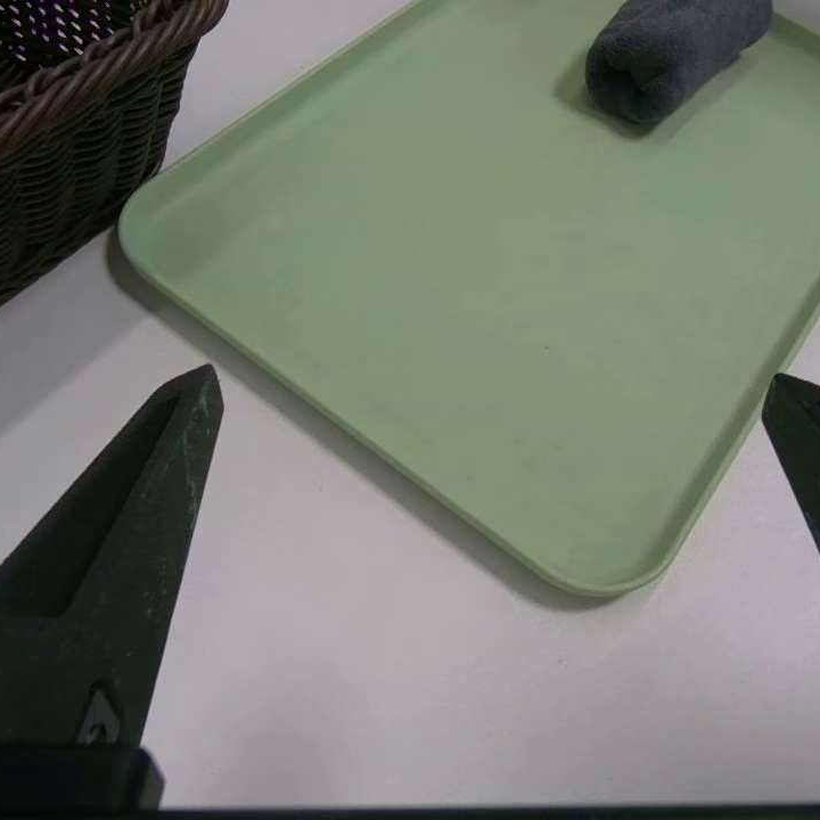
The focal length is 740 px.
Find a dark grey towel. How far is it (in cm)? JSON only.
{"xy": [670, 41], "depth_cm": 35.6}
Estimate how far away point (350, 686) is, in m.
0.24
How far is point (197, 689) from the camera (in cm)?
23.8
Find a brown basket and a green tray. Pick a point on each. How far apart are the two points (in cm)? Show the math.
Brown basket: pixel (22, 89), depth ≈ 22.3 cm
Green tray: pixel (527, 280), depth ≈ 33.2 cm
Gap in the image plane ≈ 17.3 cm
Depth gap = 33.2 - 22.3 = 10.9 cm
Total distance = √(gap in the image plane² + depth gap²) = √(17.3² + 10.9²) = 20.4 cm
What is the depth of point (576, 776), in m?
0.24
